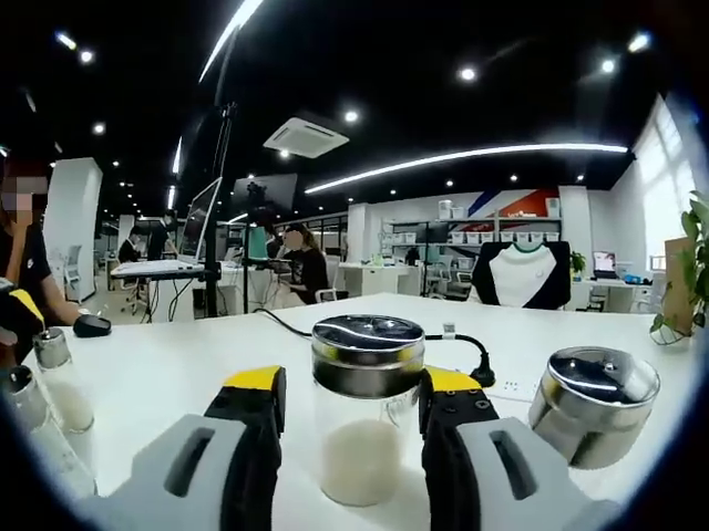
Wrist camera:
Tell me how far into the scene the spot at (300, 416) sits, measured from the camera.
18.9 cm, roughly.
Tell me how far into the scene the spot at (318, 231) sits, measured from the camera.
572.4 cm, roughly.
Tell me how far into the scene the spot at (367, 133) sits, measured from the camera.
319.0 cm, roughly.
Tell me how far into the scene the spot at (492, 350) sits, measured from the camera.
34.1 cm, roughly.
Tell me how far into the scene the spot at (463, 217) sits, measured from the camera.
472.9 cm, roughly.
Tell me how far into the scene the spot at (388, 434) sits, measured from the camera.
8.4 cm, roughly.
